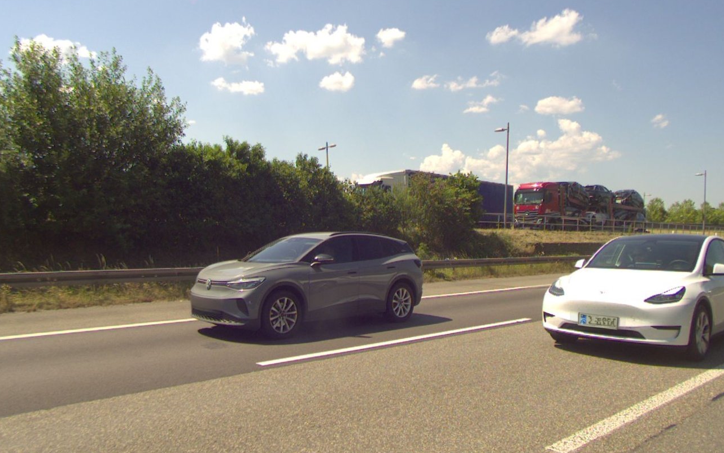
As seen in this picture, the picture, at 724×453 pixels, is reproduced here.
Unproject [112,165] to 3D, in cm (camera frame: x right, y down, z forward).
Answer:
(-719, -169, 1566)

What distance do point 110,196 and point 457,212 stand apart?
1639 cm

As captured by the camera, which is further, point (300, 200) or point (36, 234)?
point (300, 200)

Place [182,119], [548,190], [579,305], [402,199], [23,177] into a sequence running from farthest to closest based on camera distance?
1. [548,190]
2. [402,199]
3. [182,119]
4. [23,177]
5. [579,305]

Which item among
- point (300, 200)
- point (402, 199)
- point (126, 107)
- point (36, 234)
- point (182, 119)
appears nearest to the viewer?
point (36, 234)

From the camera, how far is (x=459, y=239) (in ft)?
93.2

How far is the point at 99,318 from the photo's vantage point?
9.89 meters

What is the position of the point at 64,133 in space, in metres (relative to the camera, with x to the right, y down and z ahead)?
(-8.63, -2.59, 15.64)

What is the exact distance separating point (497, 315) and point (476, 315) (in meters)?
0.40

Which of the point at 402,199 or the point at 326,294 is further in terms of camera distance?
the point at 402,199

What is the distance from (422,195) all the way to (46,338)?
2052 cm

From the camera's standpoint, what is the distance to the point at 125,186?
15281mm

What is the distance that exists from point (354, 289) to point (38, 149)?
37.7ft

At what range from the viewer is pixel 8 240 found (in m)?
14.8

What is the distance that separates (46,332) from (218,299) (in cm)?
293

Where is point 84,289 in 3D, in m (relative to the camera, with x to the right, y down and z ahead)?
(-6.80, 1.49, 13.21)

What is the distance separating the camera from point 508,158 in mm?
35053

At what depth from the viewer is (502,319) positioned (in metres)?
10.7

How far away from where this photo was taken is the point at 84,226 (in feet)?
50.7

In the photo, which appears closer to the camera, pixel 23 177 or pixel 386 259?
pixel 386 259

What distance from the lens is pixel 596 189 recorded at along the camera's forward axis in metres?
48.0

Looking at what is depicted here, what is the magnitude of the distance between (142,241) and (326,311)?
1022 centimetres

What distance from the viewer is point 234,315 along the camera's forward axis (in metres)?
9.02
